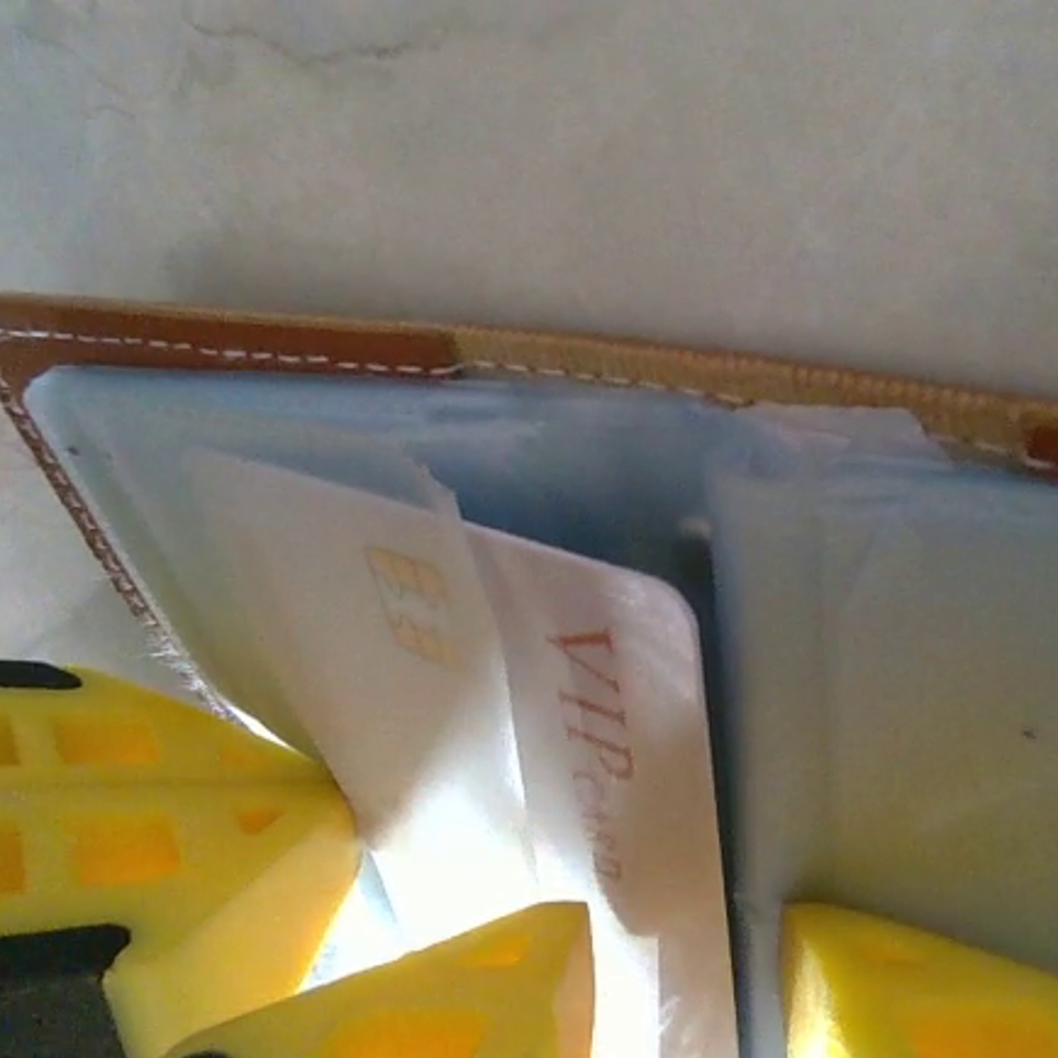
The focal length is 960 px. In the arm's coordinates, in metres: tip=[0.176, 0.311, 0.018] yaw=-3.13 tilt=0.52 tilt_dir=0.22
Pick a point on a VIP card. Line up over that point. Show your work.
VIP card: pixel (617, 734)
Where the gripper would land: (688, 949)
Gap right in the picture ≈ -0.005 m
Gap up in the picture ≈ 0.027 m
Picture right, in the arm's axes = (cos(yaw), sin(yaw)) = (cos(-3.13), sin(-3.13)) = (-1.000, -0.012)
Picture up, in the arm's axes = (-sin(yaw), cos(yaw)) = (0.012, -1.000)
Move = gap right · picture right + gap up · picture up = -0.005 · (-1.000, -0.012) + 0.027 · (0.012, -1.000) = (0.005, -0.027) m
Target = tip + move = (0.176, 0.311) + (0.005, -0.027) = (0.181, 0.284) m
Length of the move = √(0.005² + (-0.027)²) = 0.027 m
Lined up already (within 0.02 m)? 0.027 ≥ 0.02, so no
